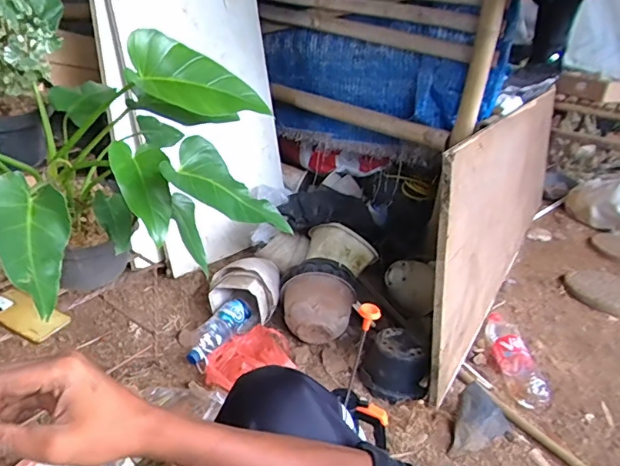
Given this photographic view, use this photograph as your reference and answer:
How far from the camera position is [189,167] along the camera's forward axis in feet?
2.325

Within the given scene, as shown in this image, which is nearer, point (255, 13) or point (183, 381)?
point (183, 381)

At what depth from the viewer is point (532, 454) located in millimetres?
1028

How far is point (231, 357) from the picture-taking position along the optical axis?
1210mm

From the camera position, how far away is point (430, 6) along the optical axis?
1.381 meters

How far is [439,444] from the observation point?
1.022m

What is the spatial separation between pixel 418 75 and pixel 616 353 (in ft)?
3.380

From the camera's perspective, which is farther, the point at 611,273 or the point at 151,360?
the point at 611,273

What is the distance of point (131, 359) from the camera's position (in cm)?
122.3

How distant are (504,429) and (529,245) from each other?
123.1cm

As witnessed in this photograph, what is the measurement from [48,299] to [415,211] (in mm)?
1413

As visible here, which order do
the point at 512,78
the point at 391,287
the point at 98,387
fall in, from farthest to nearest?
the point at 512,78
the point at 391,287
the point at 98,387

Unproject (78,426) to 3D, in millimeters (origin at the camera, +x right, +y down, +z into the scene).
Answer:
(-163, 136, 325)

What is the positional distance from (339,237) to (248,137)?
0.596m

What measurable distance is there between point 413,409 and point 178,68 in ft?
2.884

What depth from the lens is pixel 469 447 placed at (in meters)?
1.017

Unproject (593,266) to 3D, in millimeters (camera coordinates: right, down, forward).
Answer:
(1171, 140, 1913)

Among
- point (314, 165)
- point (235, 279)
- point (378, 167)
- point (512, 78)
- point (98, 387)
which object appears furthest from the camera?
point (512, 78)

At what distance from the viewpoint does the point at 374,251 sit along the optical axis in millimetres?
1415

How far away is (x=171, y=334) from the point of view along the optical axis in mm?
1308

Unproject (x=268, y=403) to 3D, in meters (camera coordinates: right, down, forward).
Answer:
(-0.041, 0.168, 0.457)

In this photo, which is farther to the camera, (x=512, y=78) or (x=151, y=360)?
(x=512, y=78)

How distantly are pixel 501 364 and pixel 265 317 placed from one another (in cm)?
67.9
